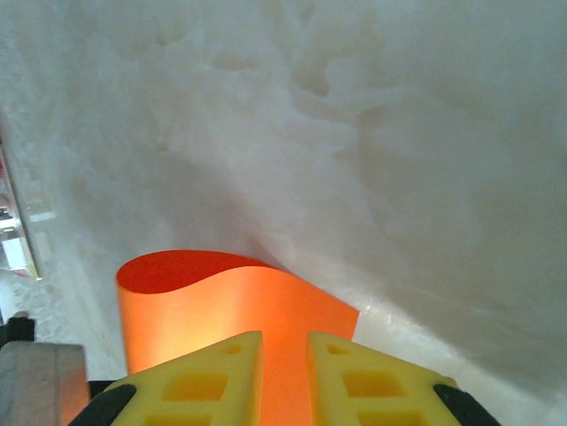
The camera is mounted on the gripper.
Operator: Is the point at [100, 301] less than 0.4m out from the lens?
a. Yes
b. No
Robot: a
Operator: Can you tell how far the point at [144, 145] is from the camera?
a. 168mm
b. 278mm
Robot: a
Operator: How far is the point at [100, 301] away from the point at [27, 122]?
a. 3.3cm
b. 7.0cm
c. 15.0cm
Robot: c
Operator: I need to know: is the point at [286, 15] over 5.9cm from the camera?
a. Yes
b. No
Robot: a
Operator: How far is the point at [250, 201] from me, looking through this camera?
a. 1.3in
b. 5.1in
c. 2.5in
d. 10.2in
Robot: b
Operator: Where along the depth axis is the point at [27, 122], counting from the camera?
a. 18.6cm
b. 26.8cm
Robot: b
